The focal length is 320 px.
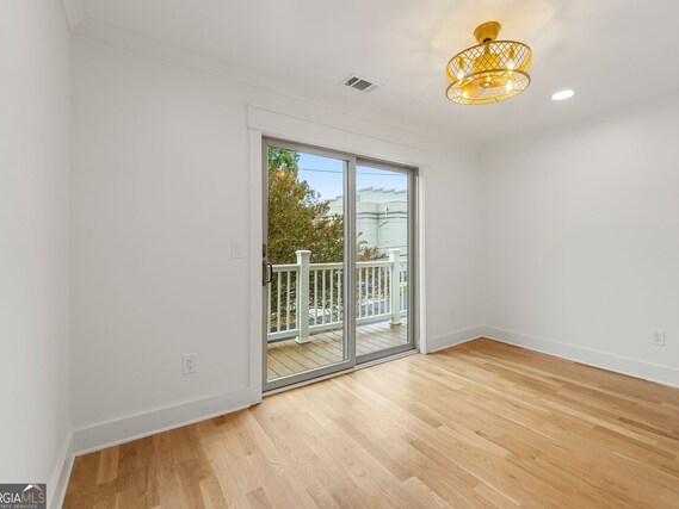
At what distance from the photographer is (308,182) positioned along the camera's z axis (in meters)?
2.82

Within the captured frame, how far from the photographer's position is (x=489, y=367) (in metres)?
3.02

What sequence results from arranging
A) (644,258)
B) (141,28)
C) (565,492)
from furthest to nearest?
(644,258) → (141,28) → (565,492)

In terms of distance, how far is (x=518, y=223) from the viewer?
3.67 metres

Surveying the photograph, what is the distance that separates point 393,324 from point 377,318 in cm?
22

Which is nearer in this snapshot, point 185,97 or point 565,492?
point 565,492

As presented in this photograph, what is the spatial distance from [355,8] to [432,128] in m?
1.97

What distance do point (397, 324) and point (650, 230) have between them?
2573 millimetres

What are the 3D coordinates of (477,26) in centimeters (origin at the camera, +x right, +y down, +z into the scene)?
(81, -132, 180)

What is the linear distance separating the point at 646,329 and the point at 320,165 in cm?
327

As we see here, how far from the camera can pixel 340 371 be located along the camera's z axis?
2.96 metres

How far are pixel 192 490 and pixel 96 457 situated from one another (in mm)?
698

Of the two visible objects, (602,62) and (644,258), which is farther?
(644,258)

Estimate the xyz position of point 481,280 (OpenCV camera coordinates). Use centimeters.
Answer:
(188, 35, 408)

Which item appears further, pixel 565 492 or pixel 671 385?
pixel 671 385

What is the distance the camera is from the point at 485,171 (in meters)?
4.03

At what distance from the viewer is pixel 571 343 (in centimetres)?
321

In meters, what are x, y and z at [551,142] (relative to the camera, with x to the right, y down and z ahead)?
(2.32, -1.22, 3.34)

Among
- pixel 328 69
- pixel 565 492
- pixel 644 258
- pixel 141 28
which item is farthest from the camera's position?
pixel 644 258

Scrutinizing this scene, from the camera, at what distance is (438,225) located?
141 inches

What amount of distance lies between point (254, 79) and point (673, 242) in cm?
367

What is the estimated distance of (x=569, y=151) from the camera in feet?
10.5

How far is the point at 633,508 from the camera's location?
4.50 ft
